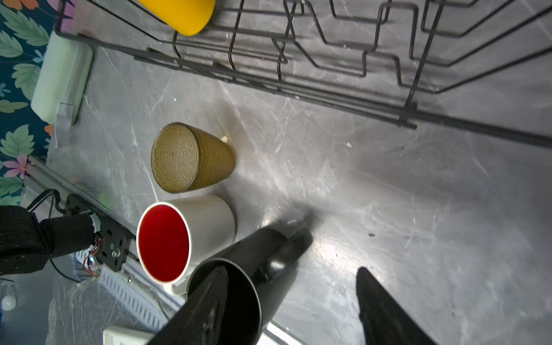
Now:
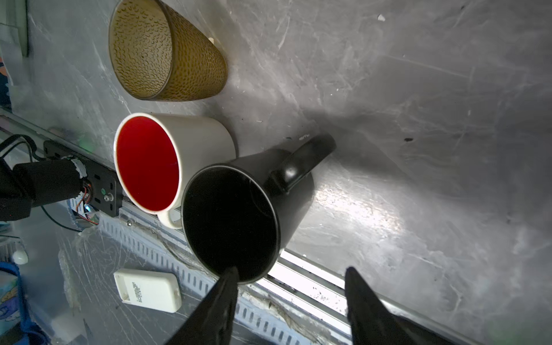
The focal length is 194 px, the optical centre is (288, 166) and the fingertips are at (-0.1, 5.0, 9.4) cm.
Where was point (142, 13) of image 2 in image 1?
[179, 130]
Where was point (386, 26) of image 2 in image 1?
[352, 151]
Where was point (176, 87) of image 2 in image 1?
[196, 184]
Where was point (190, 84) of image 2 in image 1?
[206, 180]
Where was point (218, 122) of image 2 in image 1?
[222, 201]
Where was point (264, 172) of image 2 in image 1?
[254, 263]
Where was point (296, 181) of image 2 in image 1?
[279, 273]
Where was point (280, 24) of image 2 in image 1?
[277, 136]
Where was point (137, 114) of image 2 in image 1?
[162, 202]
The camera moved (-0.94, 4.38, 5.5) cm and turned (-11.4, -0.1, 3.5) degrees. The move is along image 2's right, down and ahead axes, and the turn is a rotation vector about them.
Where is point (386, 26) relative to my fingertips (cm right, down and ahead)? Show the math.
Match in image 1: (352, 151)
Lens distortion: small, but non-square pixels can throw off triangulation
Depth: about 16.0 cm
Right of the camera: about 8.0 cm
Down from the camera: about -10.8 cm
Offset = (right, down, depth) - fingertips = (8.0, -10.8, 16.0) - (-0.1, 5.0, 9.4) = (8.1, -15.8, 6.6) cm
Between the fingers? no
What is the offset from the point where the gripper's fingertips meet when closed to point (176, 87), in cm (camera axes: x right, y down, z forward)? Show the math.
Match in image 1: (196, 184)
Lens distortion: small, but non-square pixels can throw off triangulation
Depth: about 15.6 cm
Right of the camera: about -9.1 cm
Down from the camera: about -6.0 cm
Offset = (right, down, depth) - fingertips = (-9.1, -6.0, 15.6) - (-0.1, 5.0, 9.4) = (-9.0, -11.0, 6.2) cm
Between the fingers? no
